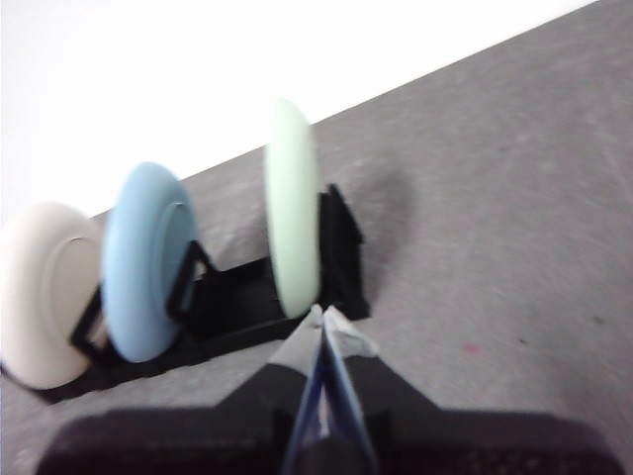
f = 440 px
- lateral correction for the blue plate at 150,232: left
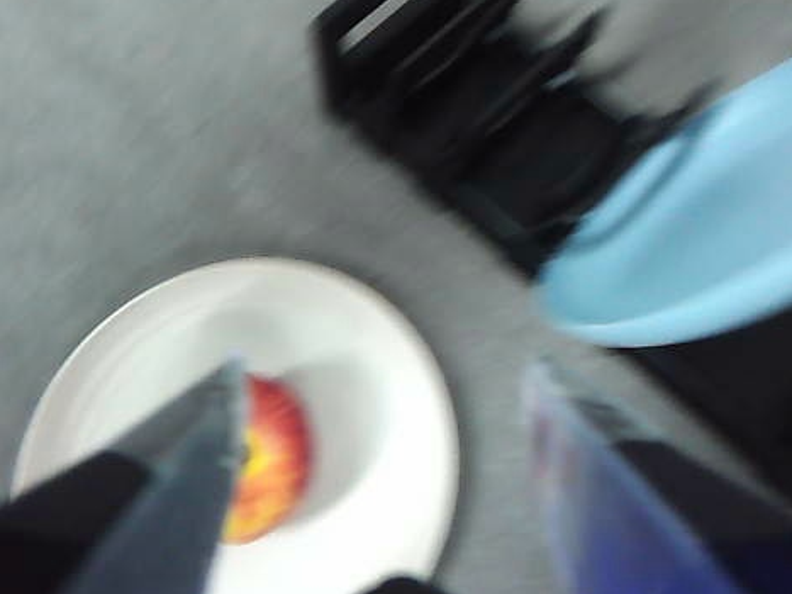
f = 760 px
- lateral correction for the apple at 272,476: left
